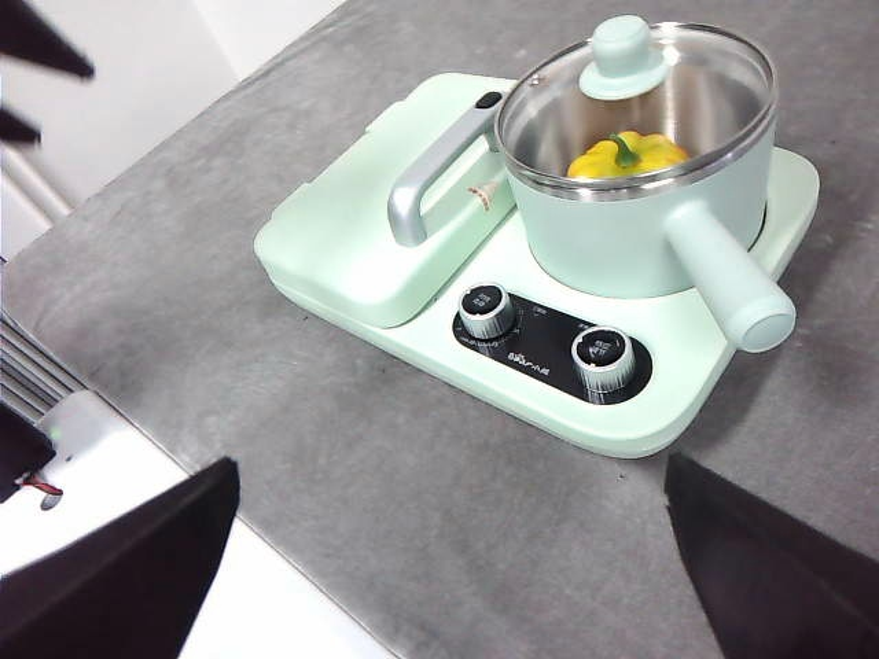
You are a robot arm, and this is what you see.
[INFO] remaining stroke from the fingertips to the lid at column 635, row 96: 28 cm
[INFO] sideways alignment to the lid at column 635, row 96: 11 cm to the right
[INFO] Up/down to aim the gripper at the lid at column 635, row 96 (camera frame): Up
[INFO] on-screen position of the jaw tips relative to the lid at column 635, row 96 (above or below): Below
